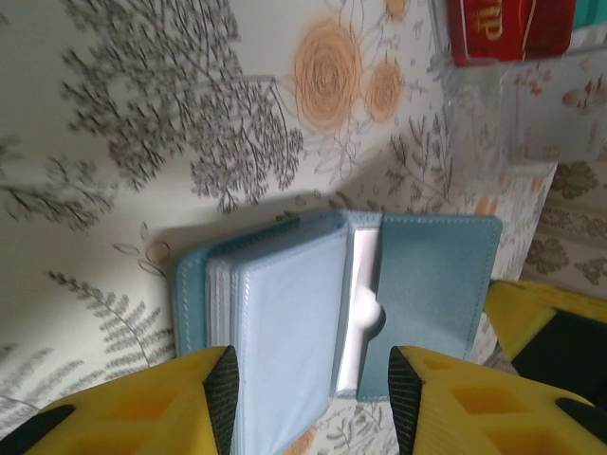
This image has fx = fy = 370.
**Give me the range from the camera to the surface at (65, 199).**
About 0.088 m

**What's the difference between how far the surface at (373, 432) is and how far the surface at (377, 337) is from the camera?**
About 0.126 m

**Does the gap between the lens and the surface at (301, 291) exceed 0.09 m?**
Yes

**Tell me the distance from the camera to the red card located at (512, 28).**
About 0.184 m

